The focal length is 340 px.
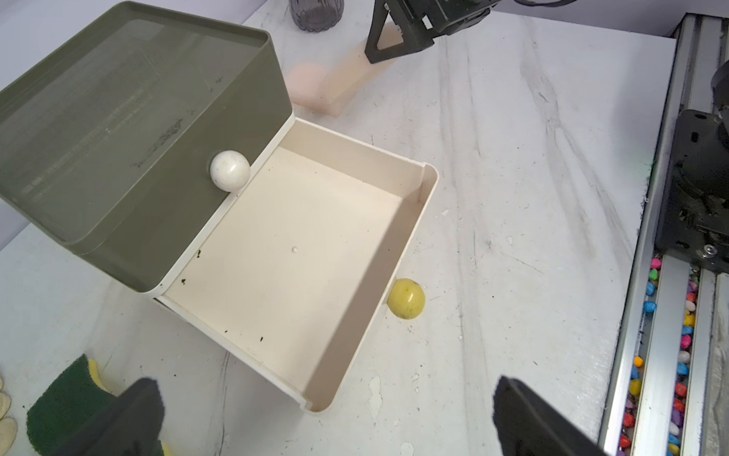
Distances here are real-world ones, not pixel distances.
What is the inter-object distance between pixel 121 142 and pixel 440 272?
317 mm

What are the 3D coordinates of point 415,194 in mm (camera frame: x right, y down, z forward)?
(47, -31, 335)

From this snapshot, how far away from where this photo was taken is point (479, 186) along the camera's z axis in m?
0.435

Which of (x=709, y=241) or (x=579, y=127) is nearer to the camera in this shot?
(x=709, y=241)

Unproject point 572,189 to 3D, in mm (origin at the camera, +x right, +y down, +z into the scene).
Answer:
(238, -44, 423)

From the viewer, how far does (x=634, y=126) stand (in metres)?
0.459

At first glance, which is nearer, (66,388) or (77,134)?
(77,134)

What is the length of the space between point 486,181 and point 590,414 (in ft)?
0.772

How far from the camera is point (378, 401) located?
0.333 meters

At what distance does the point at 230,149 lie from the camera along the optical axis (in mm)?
257

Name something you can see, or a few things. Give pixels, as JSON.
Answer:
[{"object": "cream drawer", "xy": [372, 297]}, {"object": "pale pink sponge", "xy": [348, 77]}]

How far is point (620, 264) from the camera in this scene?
379 millimetres

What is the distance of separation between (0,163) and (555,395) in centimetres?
48.0

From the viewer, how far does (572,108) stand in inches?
18.98

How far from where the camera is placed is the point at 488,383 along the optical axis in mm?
335

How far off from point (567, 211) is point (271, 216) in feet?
1.079

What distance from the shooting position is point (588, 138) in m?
0.457

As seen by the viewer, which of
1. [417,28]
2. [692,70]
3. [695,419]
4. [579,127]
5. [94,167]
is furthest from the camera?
[692,70]
